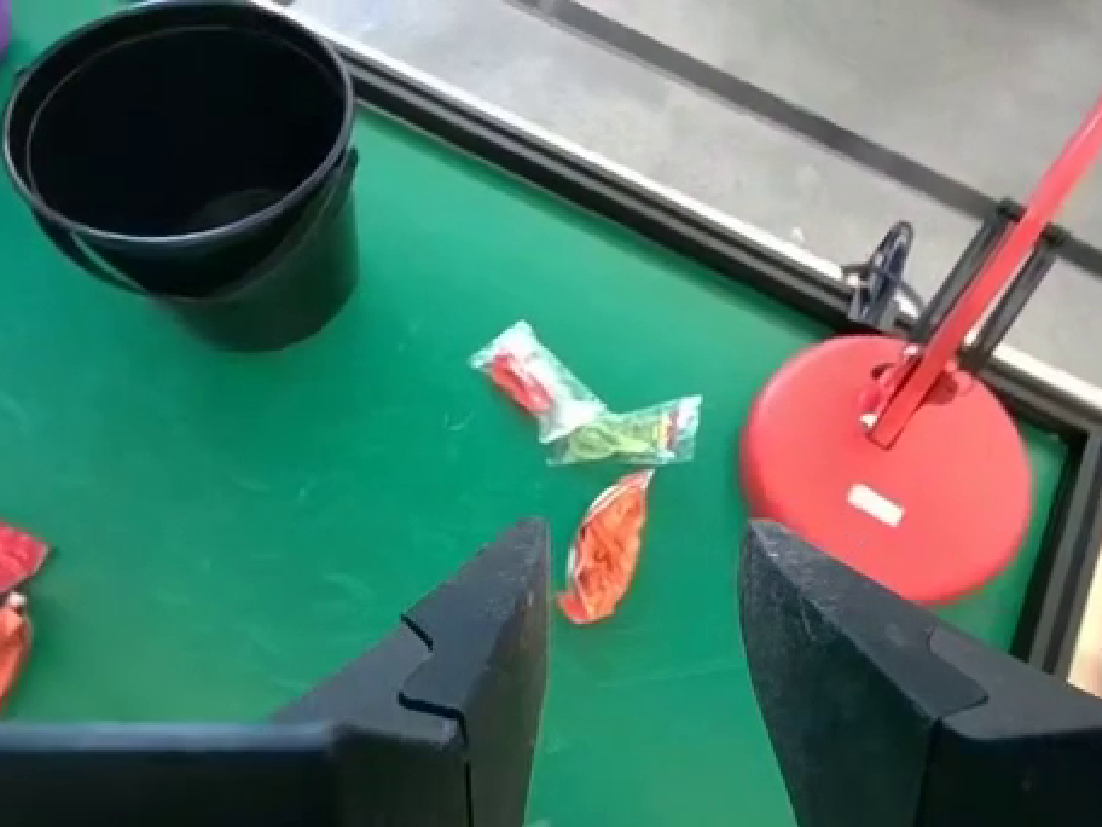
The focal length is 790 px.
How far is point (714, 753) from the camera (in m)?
0.356
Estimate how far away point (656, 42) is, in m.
1.754
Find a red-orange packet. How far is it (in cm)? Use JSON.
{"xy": [605, 547], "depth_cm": 37.1}
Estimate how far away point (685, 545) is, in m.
0.396
